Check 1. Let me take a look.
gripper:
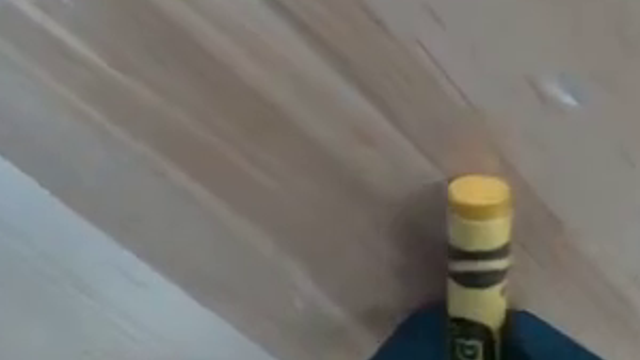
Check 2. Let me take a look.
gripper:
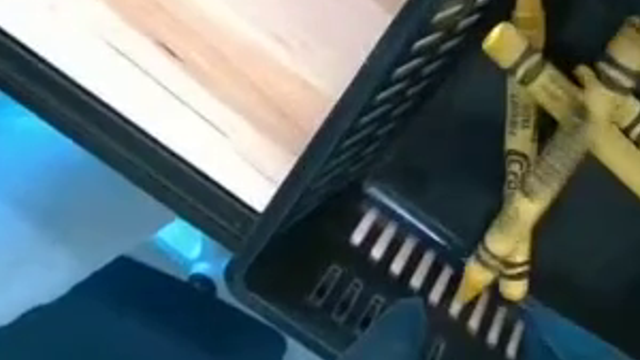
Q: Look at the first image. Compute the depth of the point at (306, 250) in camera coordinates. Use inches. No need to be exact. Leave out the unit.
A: 4
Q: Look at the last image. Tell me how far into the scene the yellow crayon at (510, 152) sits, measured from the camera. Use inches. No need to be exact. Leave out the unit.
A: 7
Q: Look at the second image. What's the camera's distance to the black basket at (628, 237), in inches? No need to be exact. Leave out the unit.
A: 7
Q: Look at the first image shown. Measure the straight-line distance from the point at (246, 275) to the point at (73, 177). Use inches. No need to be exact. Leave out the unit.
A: 1
